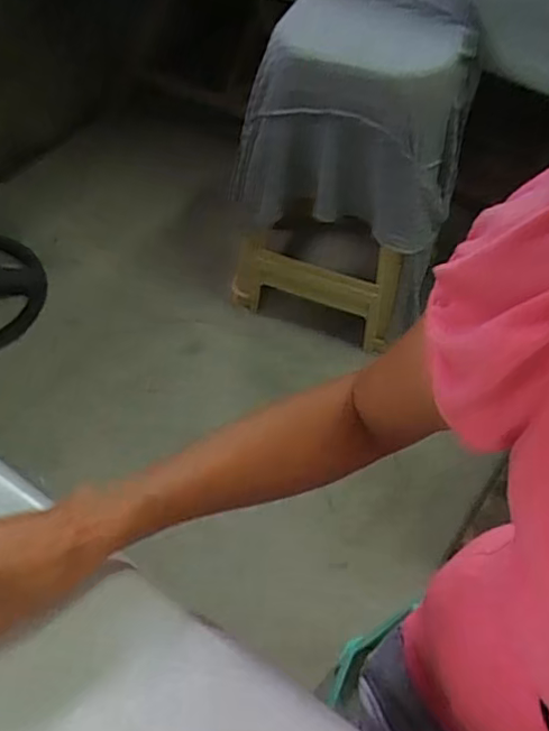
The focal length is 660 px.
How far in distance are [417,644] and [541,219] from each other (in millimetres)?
388

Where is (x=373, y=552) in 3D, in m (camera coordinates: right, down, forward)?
(0.198, 0.375, 1.317)

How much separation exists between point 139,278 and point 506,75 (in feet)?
3.080

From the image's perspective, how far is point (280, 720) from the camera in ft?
1.204

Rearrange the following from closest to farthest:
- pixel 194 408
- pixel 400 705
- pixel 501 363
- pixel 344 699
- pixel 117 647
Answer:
1. pixel 501 363
2. pixel 117 647
3. pixel 400 705
4. pixel 344 699
5. pixel 194 408

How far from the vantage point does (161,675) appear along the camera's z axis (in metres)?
0.375

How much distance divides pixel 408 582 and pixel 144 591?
39.96 inches

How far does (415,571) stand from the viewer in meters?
1.323

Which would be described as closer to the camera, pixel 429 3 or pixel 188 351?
pixel 429 3

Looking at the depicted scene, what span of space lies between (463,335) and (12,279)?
1704mm

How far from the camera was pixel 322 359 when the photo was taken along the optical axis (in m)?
1.739

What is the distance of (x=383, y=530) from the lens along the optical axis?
132.8cm

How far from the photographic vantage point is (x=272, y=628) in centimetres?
122.1

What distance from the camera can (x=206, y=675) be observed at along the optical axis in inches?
14.88

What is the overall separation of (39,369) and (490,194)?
115.7 centimetres

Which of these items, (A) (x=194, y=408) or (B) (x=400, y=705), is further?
(A) (x=194, y=408)

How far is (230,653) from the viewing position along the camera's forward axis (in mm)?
391

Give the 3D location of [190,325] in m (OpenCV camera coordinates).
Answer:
(-0.215, -0.101, 1.680)

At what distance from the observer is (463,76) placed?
1.247m

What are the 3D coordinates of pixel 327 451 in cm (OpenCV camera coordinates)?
(3.5, 5.8, 44.1)

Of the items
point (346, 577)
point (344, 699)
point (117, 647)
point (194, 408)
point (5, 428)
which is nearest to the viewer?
point (117, 647)

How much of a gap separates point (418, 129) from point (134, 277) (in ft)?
2.544

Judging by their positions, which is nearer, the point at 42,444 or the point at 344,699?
the point at 344,699
